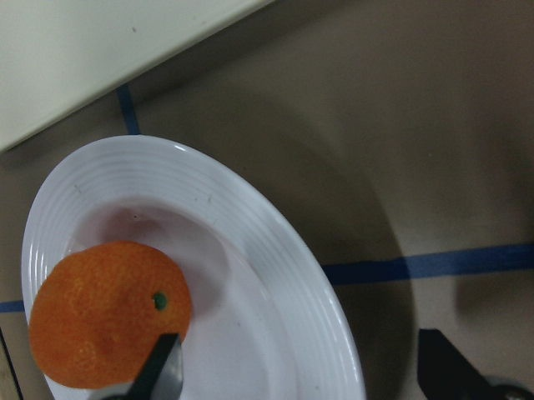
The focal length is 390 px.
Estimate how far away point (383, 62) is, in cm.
15.4
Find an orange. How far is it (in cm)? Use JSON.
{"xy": [115, 295], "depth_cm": 17.3}
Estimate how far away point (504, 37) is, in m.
0.134
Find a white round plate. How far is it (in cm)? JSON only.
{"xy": [269, 337], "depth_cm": 19.5}
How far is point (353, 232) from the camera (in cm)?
17.3
